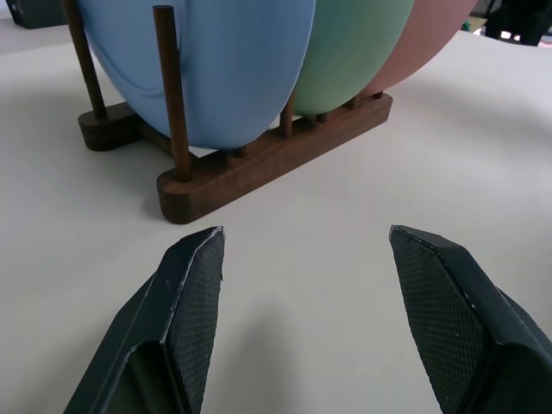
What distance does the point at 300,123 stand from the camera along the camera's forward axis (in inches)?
9.17

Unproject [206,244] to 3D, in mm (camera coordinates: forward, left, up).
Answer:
(88, 18, -9)

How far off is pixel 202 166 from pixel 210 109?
3.6 cm

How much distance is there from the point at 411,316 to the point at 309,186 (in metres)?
0.122

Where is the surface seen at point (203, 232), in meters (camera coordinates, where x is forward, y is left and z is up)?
(0.095, 0.020, -0.007)

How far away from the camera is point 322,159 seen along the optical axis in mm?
230

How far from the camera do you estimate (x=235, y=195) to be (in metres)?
0.186

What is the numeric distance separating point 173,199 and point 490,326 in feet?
0.458

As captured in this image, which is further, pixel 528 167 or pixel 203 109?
pixel 528 167

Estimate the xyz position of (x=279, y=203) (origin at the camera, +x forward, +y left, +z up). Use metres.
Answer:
(0.190, -0.003, 0.003)

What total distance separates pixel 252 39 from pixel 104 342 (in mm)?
114

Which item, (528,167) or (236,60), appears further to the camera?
(528,167)

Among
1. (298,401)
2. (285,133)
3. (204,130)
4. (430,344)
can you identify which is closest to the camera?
(430,344)

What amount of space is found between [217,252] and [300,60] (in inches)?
3.47

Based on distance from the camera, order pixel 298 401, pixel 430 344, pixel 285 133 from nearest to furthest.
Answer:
pixel 430 344 < pixel 298 401 < pixel 285 133

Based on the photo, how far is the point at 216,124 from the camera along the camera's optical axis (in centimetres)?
16.4

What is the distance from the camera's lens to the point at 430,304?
7.8 centimetres

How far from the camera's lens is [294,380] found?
0.114 metres

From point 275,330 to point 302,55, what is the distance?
111 mm

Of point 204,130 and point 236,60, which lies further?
point 204,130

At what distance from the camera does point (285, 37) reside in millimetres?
130

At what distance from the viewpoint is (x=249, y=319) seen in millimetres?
132

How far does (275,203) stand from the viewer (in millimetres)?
190
